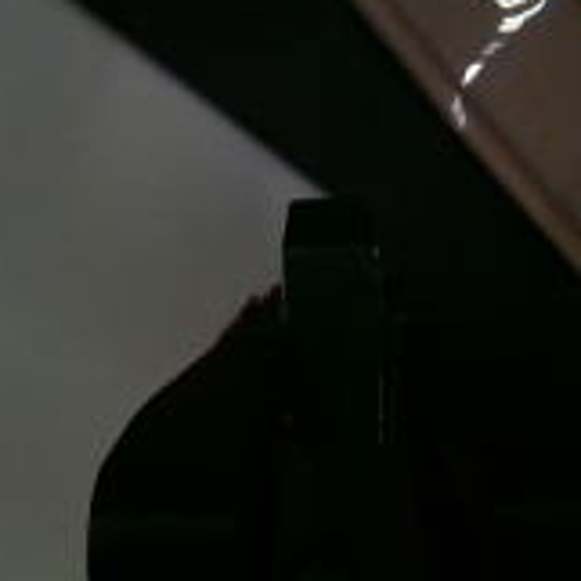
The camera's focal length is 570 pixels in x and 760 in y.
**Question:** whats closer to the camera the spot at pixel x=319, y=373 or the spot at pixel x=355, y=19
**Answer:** spot at pixel x=319, y=373

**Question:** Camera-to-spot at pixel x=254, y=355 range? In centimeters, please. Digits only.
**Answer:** 10.6

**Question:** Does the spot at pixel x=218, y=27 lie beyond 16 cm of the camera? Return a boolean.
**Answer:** true

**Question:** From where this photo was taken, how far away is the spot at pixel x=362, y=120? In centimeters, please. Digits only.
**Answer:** 21.8

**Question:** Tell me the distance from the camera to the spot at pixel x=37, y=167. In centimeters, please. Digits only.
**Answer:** 21.9

